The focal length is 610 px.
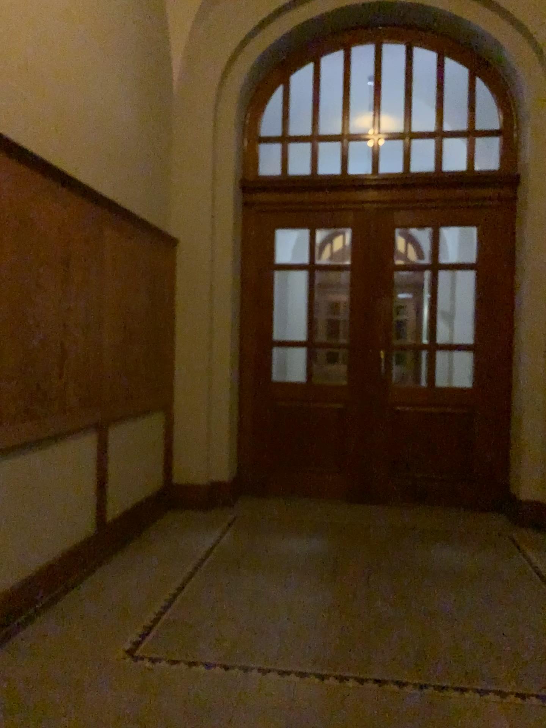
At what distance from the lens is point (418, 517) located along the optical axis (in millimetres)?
4859

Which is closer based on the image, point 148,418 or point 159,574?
point 159,574

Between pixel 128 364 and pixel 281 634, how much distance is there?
2085 millimetres

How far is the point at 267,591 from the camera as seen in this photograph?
3348mm

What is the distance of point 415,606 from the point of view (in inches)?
127

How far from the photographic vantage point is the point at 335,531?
14.6ft

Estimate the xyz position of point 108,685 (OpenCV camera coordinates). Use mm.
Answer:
(-646, 1299, 2410)

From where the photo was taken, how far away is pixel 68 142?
331 cm

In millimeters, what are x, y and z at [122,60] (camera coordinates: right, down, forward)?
(-978, -1937, 3992)

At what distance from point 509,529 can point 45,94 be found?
4.23 metres

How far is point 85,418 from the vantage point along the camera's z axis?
354cm

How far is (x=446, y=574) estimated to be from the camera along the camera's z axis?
3.66 metres

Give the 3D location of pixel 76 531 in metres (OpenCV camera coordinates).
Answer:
(-1.12, 1.01, 3.50)

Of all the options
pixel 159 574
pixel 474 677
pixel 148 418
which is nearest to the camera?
pixel 474 677

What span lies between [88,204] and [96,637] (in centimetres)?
230

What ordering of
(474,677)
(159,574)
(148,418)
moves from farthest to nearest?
(148,418), (159,574), (474,677)

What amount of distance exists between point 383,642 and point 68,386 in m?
2.05

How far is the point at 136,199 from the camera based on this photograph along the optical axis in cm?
438

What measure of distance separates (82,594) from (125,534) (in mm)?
925

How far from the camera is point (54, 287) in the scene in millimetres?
3125

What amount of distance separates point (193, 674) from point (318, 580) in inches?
46.5
